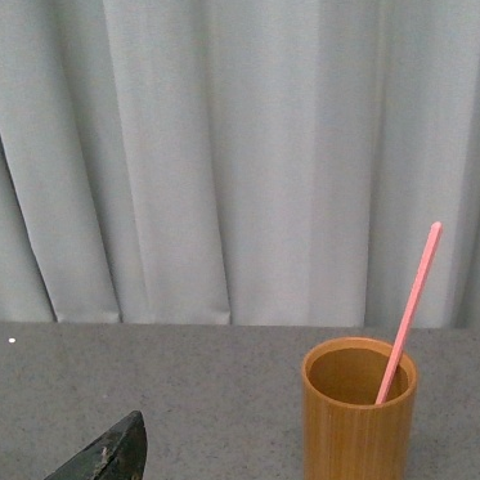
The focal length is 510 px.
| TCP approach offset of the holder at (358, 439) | 7.1in |
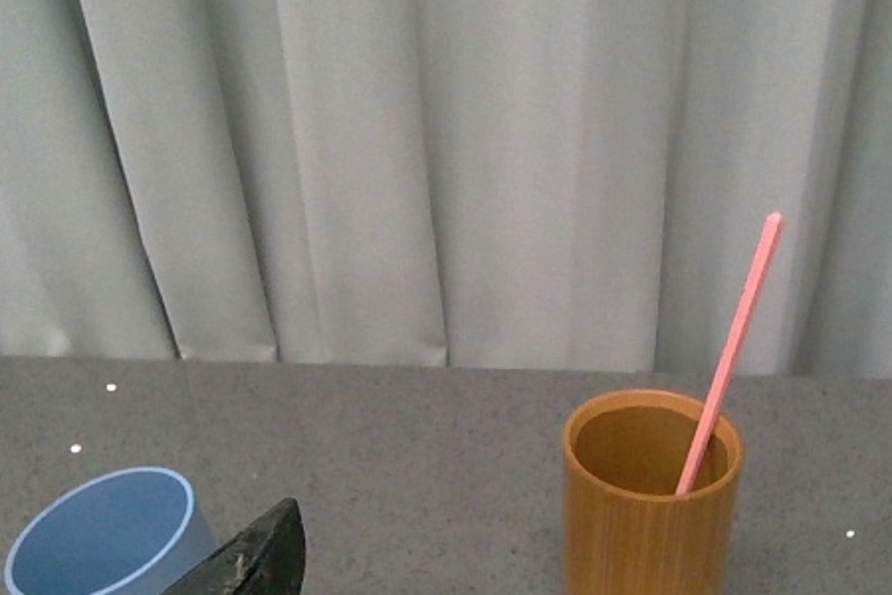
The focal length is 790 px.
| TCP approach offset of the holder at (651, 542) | 7.0in |
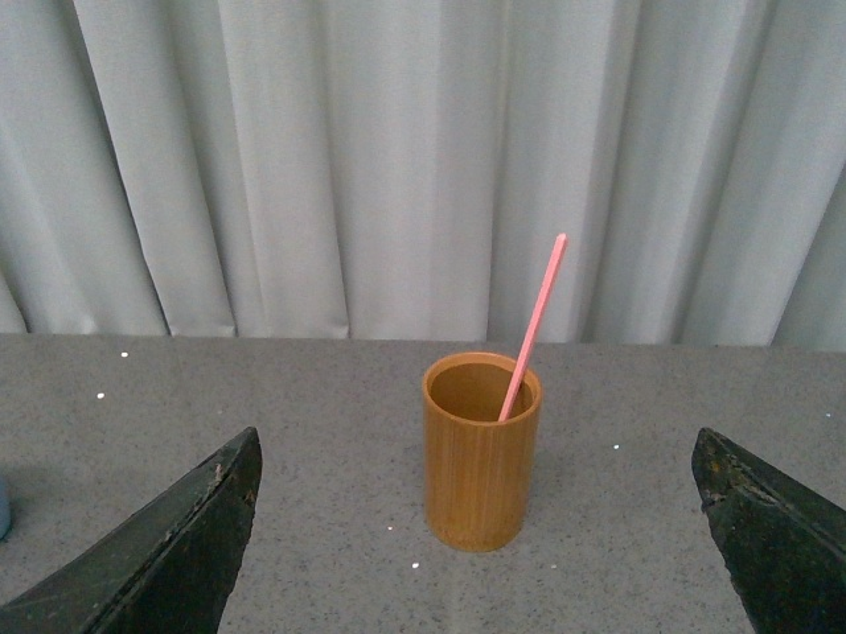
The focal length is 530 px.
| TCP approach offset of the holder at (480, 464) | 7.1in |
